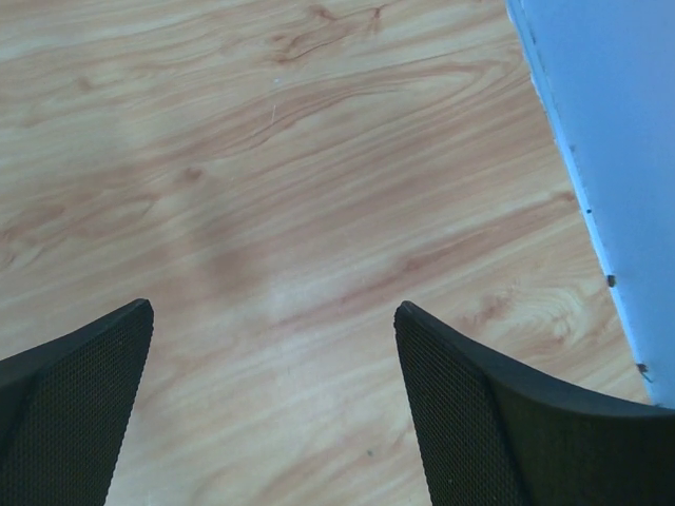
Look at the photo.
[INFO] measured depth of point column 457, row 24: 33.5 cm.
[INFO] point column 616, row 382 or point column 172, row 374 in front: Point column 172, row 374.
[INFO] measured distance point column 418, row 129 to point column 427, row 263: 9.4 cm.
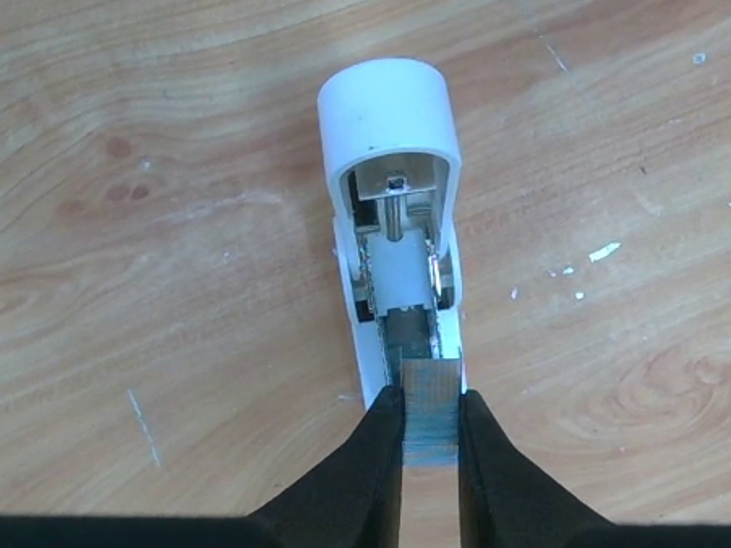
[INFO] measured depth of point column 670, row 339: 19.0 cm.
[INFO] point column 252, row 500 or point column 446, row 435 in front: Point column 446, row 435.
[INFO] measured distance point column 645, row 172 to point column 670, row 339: 4.8 cm.
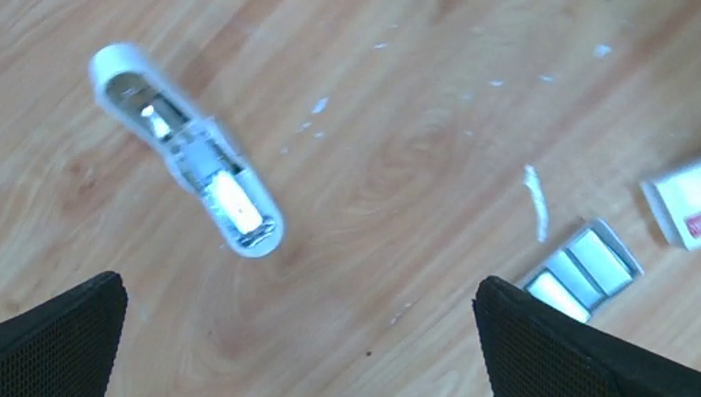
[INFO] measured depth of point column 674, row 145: 26.5 cm.
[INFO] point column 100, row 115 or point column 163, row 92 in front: Point column 163, row 92.
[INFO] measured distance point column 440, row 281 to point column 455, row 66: 9.7 cm.
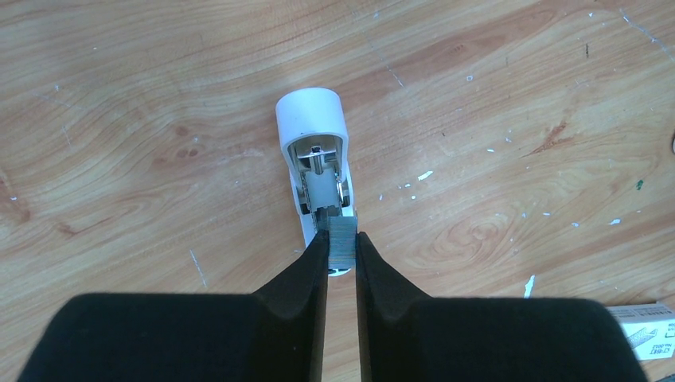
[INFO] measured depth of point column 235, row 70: 16.2 cm.
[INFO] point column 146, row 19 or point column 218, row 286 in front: Point column 146, row 19.
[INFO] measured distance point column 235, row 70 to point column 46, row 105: 8.8 cm.
